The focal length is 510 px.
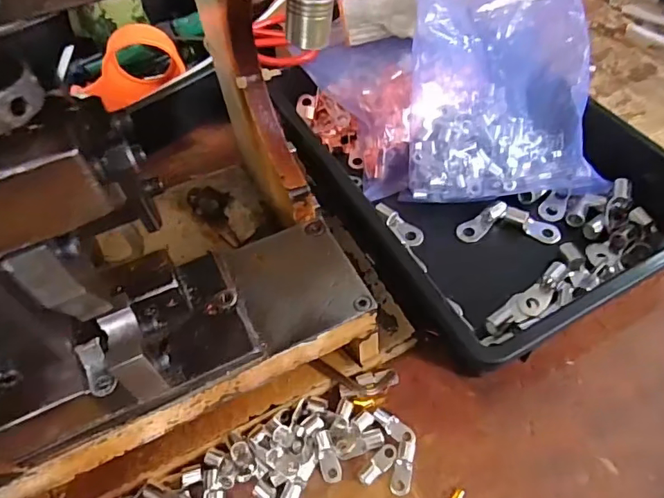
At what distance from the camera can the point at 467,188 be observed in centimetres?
43.7

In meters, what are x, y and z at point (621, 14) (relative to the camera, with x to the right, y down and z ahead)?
(0.374, -0.302, 0.632)

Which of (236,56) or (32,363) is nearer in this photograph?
(32,363)

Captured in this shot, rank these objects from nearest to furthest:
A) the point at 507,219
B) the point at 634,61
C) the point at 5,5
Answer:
the point at 5,5 < the point at 507,219 < the point at 634,61

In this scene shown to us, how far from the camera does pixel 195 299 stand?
312 mm

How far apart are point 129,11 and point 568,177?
1.665ft

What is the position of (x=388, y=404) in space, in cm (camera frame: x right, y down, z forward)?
(4.1, 11.1, 35.7)

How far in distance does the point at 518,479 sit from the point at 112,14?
60.8 cm

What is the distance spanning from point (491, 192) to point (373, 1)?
0.803 ft

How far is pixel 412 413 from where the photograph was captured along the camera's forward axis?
35.2 cm

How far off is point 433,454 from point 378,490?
0.043m

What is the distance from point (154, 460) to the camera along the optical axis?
33.5cm

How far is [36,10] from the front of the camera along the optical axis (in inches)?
5.40

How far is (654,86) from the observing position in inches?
21.24

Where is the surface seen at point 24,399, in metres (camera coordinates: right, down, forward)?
(-0.148, 0.073, 0.253)

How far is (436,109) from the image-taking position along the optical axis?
18.35 inches

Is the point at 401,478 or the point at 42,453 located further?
the point at 401,478

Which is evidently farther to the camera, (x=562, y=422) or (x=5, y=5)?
(x=562, y=422)

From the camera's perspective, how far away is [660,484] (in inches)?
12.24

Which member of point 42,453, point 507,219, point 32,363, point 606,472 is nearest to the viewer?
point 32,363

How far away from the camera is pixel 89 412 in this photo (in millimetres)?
261

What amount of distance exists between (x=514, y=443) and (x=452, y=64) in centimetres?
32.9

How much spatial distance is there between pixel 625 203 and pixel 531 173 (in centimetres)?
8.2
